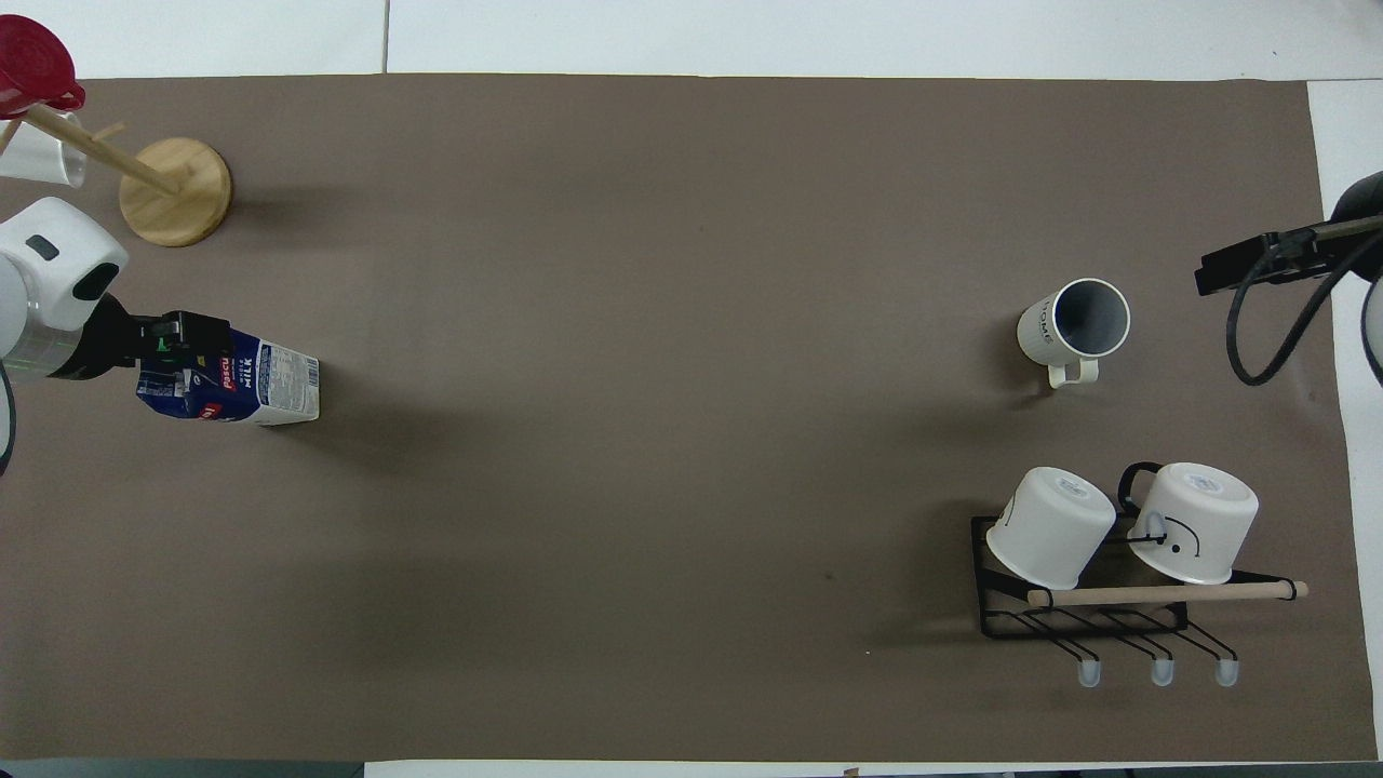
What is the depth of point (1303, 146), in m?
0.886
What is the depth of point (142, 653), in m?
0.817
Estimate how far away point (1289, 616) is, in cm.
82.2
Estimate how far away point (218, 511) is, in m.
0.842
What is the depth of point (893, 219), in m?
0.877
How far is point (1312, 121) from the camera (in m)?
0.888
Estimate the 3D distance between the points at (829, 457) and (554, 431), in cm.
31.7
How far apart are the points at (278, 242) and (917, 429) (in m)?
0.782
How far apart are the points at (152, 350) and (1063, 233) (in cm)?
93.8
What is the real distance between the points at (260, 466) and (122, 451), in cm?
16.2
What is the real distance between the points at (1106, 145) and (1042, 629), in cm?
57.2
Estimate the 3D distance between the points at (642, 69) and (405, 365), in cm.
45.3
